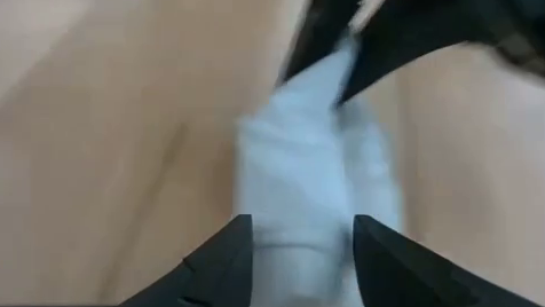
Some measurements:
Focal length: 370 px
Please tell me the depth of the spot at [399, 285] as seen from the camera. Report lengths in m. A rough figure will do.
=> 0.08 m.
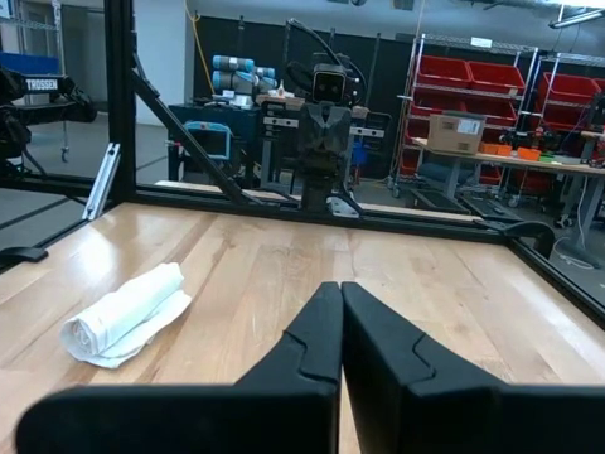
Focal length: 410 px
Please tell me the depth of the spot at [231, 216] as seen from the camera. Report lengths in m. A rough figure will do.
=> 0.72 m.
